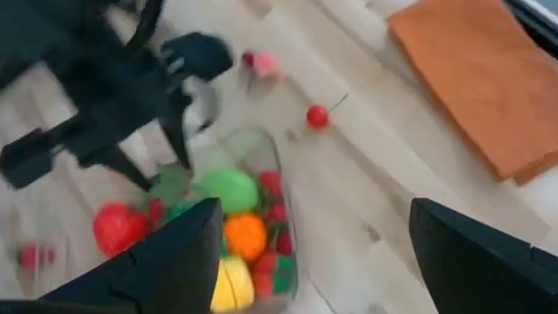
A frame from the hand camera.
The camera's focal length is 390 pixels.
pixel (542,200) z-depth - 38.5 cm
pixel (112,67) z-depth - 24.2 cm
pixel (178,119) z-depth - 32.4 cm
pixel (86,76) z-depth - 25.9 cm
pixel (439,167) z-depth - 41.9 cm
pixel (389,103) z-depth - 45.5 cm
